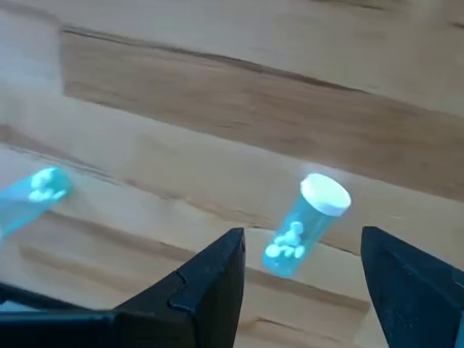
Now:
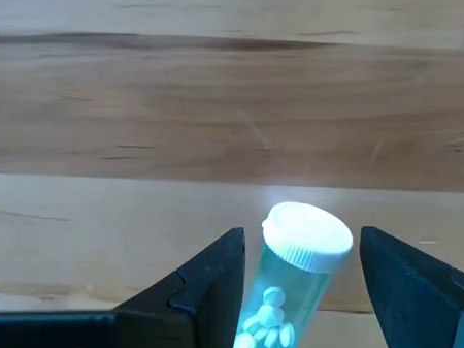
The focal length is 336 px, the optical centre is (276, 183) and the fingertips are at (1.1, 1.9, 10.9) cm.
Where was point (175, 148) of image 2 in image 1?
[260, 129]
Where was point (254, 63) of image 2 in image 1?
[316, 92]
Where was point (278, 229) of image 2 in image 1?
[309, 187]
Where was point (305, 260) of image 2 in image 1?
[321, 208]
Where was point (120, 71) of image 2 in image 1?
[243, 81]
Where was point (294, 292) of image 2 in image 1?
[308, 227]
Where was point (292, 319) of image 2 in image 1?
[304, 243]
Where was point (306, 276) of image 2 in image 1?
[319, 216]
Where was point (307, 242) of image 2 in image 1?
[324, 198]
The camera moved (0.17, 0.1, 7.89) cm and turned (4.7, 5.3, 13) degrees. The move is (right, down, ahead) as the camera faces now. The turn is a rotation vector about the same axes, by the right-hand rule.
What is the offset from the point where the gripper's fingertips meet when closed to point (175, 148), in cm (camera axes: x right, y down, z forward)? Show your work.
Same point in image 1: (260, 129)
Lens distortion: small
Without the rotation = (260, 129) rotated by (-4.7, -5.3, -13) degrees = (220, 165)
Shift in x = 220 - 175 = 45 px
Pixels from centre = 220 - 276 = -56 px
Depth = (focal length · move right - pixels from centre · move ahead) / shift = (336 · 0.17 - (-56) · 7.89) / 45 = (57.12 - (-441.84)) / 45 = 498.96 / 45 = 11.1 cm
Right of the camera = (x - centre x) · depth / focal length = (175 - 276) · 11.1 / 336 = -3.3 cm
Down from the camera = (y - centre y) · depth / focal length = (148 - 183) · 11.1 / 336 = -1.2 cm
From the fingertips = (right, down, depth) - fingertips = (-3.3, -1.2, 11.1) - (1.1, 1.9, 10.9) = (-4.4, -3.1, 0.2) cm
Would the fingertips close on that exact spot? no
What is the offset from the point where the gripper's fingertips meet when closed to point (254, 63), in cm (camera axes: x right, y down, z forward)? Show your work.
Same point in image 1: (316, 92)
Lens distortion: small
Without the rotation = (316, 92) rotated by (-4.7, -5.3, -13) degrees = (267, 118)
Shift in y = 118 - 63 = 55 px
Pixels from centre = 118 - 183 = -65 px
Depth = (focal length · move down - pixels from centre · move ahead) / shift = (336 · 0.1 - (-65) · 7.89) / 55 = (33.6 - (-512.85)) / 55 = 546.45 / 55 = 9.9 cm
Right of the camera = (x - centre x) · depth / focal length = (254 - 276) · 9.9 / 336 = -0.6 cm
Down from the camera = (y - centre y) · depth / focal length = (63 - 183) · 9.9 / 336 = -3.5 cm
From the fingertips = (right, down, depth) - fingertips = (-0.6, -3.5, 9.9) - (1.1, 1.9, 10.9) = (-1.7, -5.4, -1.0) cm
Would the fingertips close on that exact spot? no
